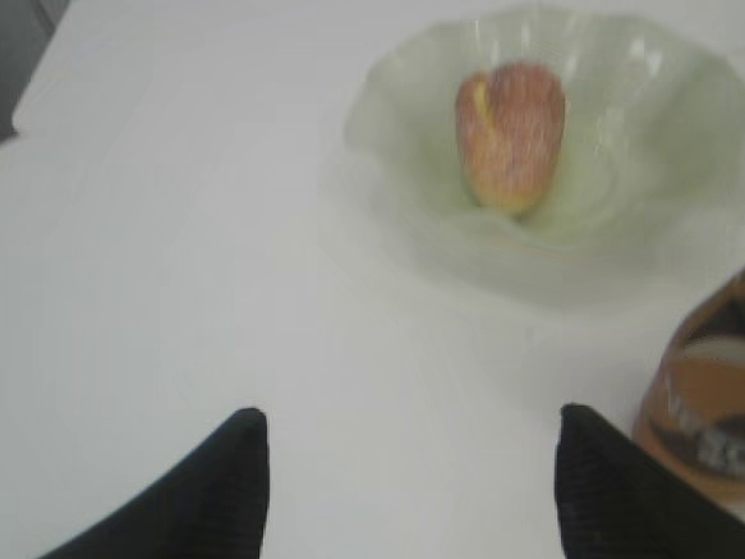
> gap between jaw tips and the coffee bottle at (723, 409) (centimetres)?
Around 12.4 centimetres to the coffee bottle at (723, 409).
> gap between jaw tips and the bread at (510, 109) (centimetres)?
Around 26.7 centimetres to the bread at (510, 109).
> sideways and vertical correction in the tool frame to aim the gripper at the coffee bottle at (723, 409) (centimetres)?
It's 9.7 centimetres right and 3.3 centimetres down.
